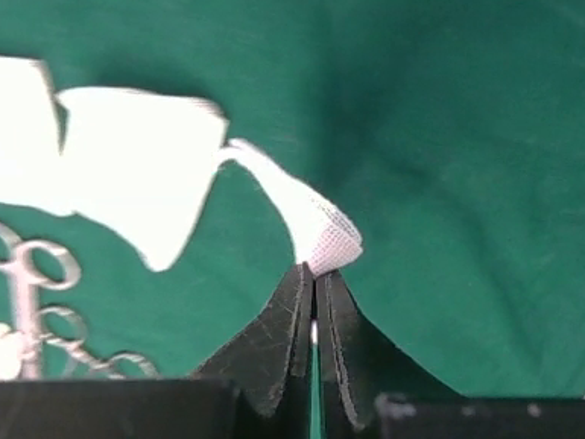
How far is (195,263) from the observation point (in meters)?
0.245

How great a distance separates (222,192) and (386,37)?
0.084 metres

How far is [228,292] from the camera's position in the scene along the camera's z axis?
25.0cm

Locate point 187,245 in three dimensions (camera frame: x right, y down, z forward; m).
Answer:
(-0.041, 0.010, 0.240)

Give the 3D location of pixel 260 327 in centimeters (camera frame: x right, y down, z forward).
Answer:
(-0.5, 1.8, 10.2)

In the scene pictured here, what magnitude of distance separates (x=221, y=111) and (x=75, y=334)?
0.159 metres

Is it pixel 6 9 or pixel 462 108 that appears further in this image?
pixel 6 9

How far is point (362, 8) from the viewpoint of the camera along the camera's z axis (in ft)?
0.542

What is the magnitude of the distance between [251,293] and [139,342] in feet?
0.244

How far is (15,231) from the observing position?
0.263m

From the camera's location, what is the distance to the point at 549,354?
22.4 centimetres

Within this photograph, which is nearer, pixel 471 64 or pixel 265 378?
pixel 265 378

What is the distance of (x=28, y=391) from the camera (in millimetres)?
34

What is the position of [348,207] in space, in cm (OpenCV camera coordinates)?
(2.0, -0.4, 20.8)

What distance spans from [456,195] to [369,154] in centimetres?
3.1

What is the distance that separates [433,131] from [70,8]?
121 mm

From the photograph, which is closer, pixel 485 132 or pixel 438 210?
pixel 485 132

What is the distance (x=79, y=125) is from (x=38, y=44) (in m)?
0.030

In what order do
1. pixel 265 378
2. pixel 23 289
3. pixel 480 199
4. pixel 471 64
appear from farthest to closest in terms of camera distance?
pixel 23 289 > pixel 480 199 > pixel 471 64 > pixel 265 378

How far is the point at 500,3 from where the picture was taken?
15.4 centimetres

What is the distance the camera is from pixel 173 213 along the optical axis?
9.03 inches

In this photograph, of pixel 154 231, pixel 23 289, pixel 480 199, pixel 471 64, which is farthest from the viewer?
pixel 23 289

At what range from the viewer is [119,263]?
257 millimetres
